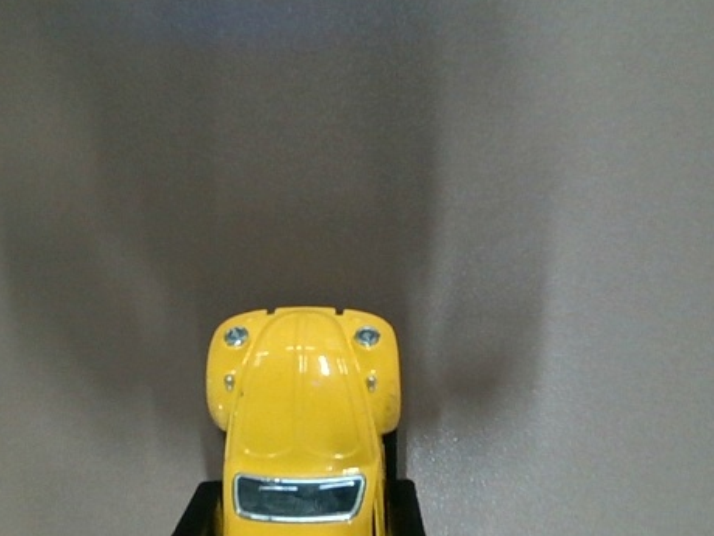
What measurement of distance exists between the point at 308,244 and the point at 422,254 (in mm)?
29

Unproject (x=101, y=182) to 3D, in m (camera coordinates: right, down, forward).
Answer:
(-0.064, -0.021, 0.150)

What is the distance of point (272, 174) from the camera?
149mm

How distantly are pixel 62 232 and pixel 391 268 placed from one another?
0.084 metres

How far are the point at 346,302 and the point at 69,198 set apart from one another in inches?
2.95

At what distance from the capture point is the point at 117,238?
5.99 inches

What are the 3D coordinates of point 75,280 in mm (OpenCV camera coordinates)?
(-73, 3, 154)

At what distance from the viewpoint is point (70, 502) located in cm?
16.8

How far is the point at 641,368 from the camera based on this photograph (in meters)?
0.157

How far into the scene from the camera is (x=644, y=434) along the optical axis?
16.1 centimetres

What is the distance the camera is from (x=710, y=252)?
151 millimetres

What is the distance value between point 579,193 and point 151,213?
0.107 m

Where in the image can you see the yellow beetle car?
[300, 490]

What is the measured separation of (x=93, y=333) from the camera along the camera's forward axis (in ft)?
0.518

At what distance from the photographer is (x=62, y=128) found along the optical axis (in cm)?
14.7
